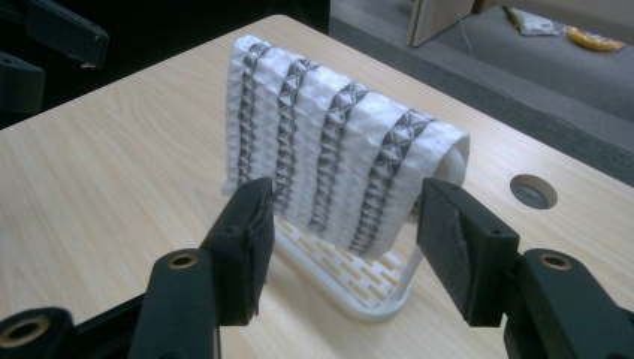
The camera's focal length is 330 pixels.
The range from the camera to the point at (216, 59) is 54 cm.
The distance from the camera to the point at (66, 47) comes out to 19 cm.
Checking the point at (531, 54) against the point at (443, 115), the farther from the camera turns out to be the point at (531, 54).
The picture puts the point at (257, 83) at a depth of 19 cm.
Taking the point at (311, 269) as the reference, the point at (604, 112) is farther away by 110 cm.
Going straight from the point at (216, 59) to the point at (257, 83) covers 40 cm.
